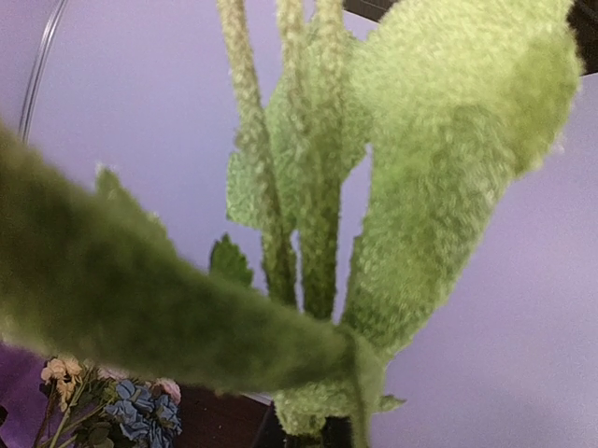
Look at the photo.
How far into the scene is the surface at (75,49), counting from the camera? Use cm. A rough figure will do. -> 62 centimeters
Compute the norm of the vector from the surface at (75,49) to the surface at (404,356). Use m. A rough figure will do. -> 1.07 meters
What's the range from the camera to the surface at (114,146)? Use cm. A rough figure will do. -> 66 centimeters
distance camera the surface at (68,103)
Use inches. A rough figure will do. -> 26 inches
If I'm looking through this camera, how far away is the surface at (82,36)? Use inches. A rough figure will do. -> 24 inches
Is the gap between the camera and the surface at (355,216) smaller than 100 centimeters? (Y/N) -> Y
